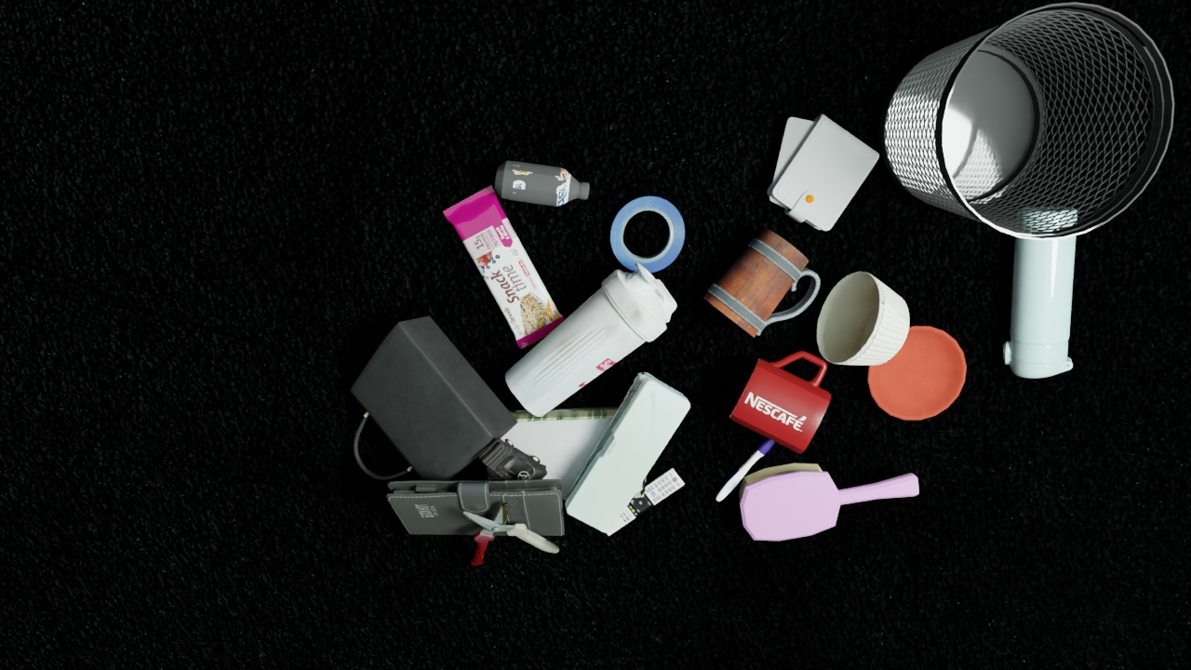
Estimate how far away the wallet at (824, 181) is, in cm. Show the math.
Opposite edges: (848, 131), (788, 215)
Actual span across the line of sight ≈ 12.3 cm
Apparent span = sqrt((848 - 788)^2 + (215 - 131)^2) = 103 px
Focal length ≈ 850 px
Depth = focal length * actual span / apparent span = 850 * 12.3 / 103 = 101.5 cm
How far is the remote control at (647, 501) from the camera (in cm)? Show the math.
Opposite edges: (604, 532), (682, 480)
Actual span across the line of sight ≈ 12.5 cm
Apparent span = sqrt((682 - 604)^2 + (532 - 480)^2) = 94 px
Depth = focal length * actual span / apparent span = 850 * 12.5 / 94 = 113.0 cm
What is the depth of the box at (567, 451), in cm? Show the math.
Opposite edges: (616, 409), (564, 496)
Actual span across the line of sight ≈ 13.0 cm
Apparent span = sqrt((616 - 564)^2 + (496 - 409)^2) = 101 px
Depth = focal length * actual span / apparent span = 850 * 13.0 / 101 = 109.4 cm
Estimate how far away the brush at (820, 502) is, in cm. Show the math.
Opposite edges: (739, 511), (918, 479)
Actual span across the line of sight ≈ 23.6 cm
Apparent span = sqrt((918 - 739)^2 + (511 - 479)^2) = 182 px
Depth = focal length * actual span / apparent span = 850 * 23.6 / 182 = 110.2 cm
